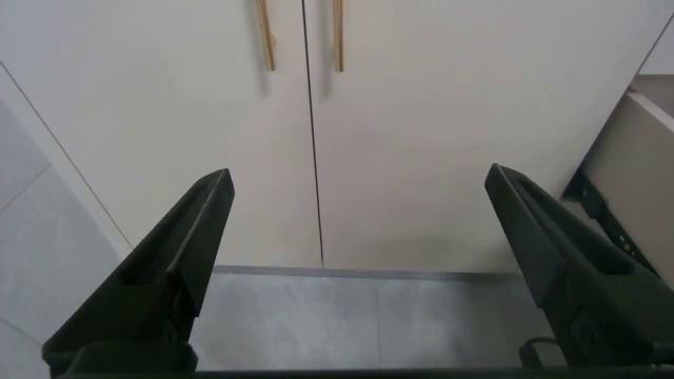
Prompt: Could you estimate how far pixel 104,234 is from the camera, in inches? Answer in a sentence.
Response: It's about 27.1 inches away.

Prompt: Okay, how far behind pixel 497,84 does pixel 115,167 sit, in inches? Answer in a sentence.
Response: It's 5.2 inches farther away.

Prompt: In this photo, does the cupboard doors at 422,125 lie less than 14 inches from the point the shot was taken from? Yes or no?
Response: no

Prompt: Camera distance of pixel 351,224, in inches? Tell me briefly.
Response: Somewhere near 24.7 inches.

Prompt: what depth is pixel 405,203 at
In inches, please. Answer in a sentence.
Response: It's about 22.9 inches away.

